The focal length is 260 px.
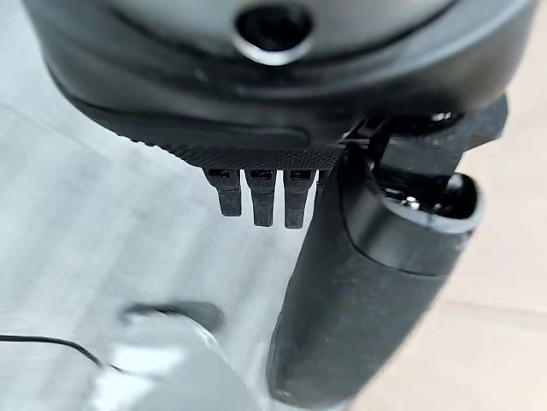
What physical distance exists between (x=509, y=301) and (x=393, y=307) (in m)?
0.464

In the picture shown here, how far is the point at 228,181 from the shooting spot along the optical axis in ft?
0.441

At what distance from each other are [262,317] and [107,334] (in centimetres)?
29.8

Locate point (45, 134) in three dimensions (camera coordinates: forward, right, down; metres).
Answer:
(0.471, -0.435, -0.147)

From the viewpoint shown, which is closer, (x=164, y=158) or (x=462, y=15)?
(x=462, y=15)

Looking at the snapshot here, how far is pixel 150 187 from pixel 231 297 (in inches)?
11.09

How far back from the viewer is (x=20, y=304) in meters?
0.441

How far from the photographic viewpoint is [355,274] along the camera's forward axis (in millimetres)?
61

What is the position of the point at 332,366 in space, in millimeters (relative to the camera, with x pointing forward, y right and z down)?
(76, 13, 44)

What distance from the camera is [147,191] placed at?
0.524 metres

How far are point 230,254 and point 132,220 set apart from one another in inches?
8.02

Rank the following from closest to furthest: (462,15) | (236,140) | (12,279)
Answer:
(462,15) → (236,140) → (12,279)

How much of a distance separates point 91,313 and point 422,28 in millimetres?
613

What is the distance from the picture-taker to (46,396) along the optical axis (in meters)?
0.447

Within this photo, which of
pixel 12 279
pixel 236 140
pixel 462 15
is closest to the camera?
pixel 462 15

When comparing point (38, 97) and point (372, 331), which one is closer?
point (372, 331)

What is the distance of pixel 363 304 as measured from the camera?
64 mm

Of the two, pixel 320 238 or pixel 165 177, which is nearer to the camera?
pixel 320 238

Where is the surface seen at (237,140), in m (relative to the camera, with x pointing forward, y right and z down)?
(0.065, -0.012, -0.019)

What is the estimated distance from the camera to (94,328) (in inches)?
18.78

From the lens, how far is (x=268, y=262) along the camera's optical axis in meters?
0.606

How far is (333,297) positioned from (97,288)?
1.851ft

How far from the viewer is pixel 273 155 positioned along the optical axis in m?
0.086
